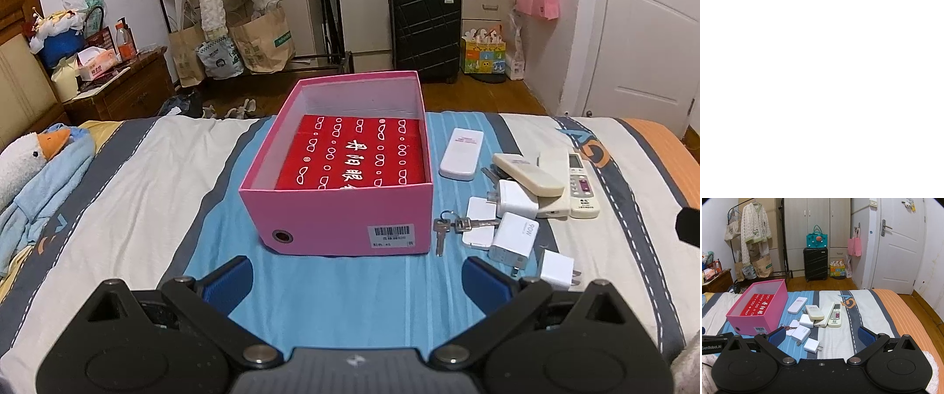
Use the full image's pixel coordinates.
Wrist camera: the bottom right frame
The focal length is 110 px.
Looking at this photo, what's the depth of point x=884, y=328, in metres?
0.395 metres
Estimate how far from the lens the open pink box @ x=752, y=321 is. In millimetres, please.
334 millimetres
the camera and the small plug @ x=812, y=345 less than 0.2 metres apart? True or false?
false
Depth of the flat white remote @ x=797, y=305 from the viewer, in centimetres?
53.2 centimetres
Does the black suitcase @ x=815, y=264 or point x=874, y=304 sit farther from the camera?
the black suitcase @ x=815, y=264
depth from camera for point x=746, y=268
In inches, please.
55.6 inches
